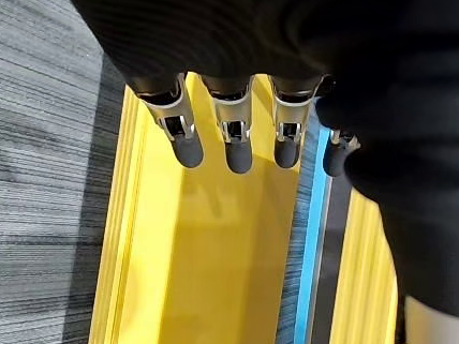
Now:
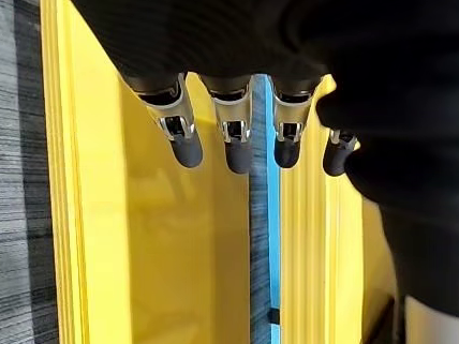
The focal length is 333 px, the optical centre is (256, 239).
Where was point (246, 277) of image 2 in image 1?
[275, 315]
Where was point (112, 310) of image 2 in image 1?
[142, 331]
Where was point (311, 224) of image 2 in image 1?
[375, 290]
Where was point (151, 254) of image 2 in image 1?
[189, 279]
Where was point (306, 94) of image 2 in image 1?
on the gripper
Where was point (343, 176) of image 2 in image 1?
hidden
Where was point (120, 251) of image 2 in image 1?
[161, 272]
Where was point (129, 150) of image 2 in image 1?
[187, 176]
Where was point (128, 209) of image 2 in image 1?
[176, 232]
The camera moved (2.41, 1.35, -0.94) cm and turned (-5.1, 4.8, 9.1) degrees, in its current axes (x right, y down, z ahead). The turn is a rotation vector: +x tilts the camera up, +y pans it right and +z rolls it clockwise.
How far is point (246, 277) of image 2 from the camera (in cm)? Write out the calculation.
In image 1: (275, 315)
Lens distortion: small
With the camera's turn undone = (275, 315) rotated by (5.1, -4.8, -9.1) degrees = (256, 283)
Parallax in x = 256 - 246 = 10 px
Pixels from centre = 256 - 256 = 0 px
Depth = (focal length × move right - pixels from centre × move ahead) / parallax = (333 × 2.41 - 0 × (-0.94)) / 10 = (802.53 - 0) / 10 = 802.53 / 10 = 80.3 cm
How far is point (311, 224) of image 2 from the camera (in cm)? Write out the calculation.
In image 1: (375, 290)
Lens distortion: small
With the camera's turn undone = (375, 290) rotated by (5.1, -4.8, -9.1) degrees = (348, 243)
Parallax in x = 348 - 311 = 37 px
Pixels from centre = 348 - 256 = 92 px
Depth = (focal length × move right - pixels from centre × move ahead) / parallax = (333 × 2.41 - 92 × (-0.94)) / 37 = (802.53 - (-86.48)) / 37 = 889.01 / 37 = 24.0 cm
